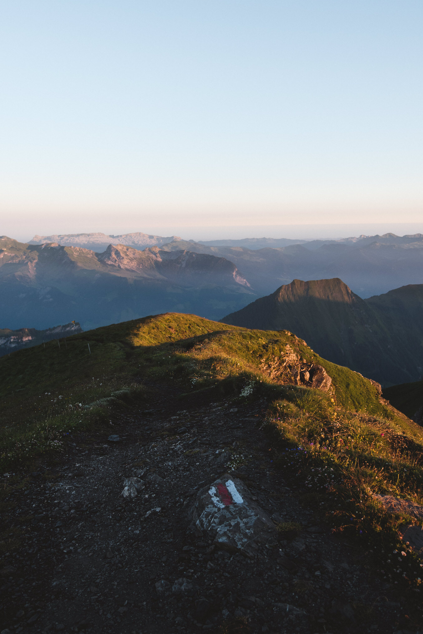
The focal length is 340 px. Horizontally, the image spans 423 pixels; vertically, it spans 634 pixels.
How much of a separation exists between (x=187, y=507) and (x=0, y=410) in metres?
32.0

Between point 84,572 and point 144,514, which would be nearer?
point 84,572

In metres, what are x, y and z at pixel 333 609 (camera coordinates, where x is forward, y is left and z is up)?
(5.80, -1.96, -4.74)

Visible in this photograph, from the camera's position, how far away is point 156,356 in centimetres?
3867

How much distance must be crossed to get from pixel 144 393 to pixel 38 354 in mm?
45936

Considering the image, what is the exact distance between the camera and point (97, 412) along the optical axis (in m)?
17.9

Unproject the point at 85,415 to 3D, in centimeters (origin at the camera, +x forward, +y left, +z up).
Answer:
(1733, 633, -503)

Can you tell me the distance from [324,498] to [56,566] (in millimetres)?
6219

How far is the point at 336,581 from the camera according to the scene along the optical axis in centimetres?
634

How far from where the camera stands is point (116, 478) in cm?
1176

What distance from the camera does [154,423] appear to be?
57.7ft

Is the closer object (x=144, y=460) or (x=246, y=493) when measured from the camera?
(x=246, y=493)

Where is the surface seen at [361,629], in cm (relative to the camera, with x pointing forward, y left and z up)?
(541, -224, -470)

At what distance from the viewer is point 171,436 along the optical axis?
47.6 ft

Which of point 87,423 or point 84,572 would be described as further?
point 87,423

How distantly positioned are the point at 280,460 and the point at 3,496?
8422 mm

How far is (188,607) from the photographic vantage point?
627cm

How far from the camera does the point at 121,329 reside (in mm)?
65429

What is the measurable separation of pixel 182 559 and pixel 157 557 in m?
0.61

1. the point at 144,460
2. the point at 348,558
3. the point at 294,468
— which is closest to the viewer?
the point at 348,558

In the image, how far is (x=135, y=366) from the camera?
118ft

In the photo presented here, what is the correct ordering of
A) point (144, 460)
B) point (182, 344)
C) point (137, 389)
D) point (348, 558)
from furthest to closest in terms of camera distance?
point (182, 344)
point (137, 389)
point (144, 460)
point (348, 558)

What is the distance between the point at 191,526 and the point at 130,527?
1.70 meters
